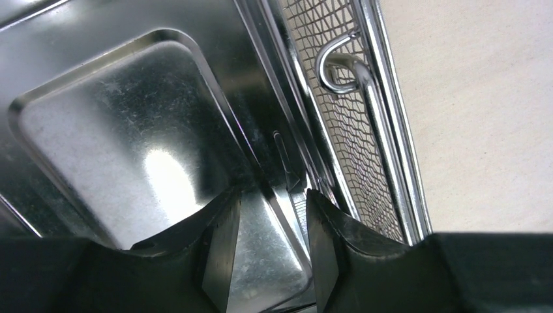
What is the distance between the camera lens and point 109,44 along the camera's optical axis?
12.3 centimetres

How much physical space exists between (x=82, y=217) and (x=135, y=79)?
0.260 ft

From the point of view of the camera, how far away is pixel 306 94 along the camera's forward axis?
14.1 centimetres

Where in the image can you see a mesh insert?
(340,111)

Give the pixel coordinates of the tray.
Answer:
(118, 130)

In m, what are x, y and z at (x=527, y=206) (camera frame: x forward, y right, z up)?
(0.200, 0.180, -0.034)

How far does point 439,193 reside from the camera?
0.604ft

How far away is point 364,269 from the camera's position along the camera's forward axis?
51 mm

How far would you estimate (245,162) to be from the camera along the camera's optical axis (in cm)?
15.3

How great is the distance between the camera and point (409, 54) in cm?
15.0

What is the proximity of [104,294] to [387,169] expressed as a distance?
0.288ft

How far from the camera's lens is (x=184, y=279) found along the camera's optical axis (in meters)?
0.061

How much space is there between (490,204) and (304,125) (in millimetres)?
150

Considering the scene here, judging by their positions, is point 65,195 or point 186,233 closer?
point 186,233

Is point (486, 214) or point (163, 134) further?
point (486, 214)

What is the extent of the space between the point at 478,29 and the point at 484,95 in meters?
0.038

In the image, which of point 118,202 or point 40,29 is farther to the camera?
point 118,202

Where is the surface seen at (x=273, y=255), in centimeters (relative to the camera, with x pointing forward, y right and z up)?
(17.7, -0.2, -6.1)

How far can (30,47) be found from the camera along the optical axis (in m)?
0.119
